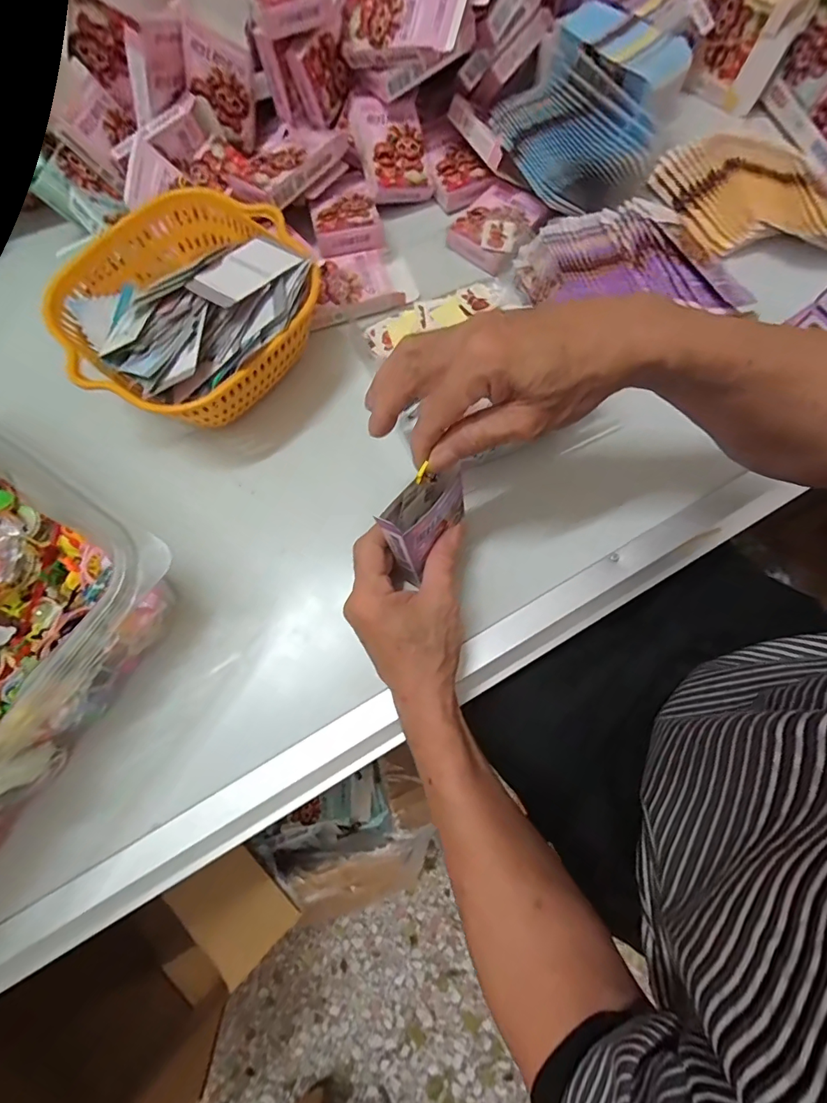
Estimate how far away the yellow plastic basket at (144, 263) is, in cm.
41.3
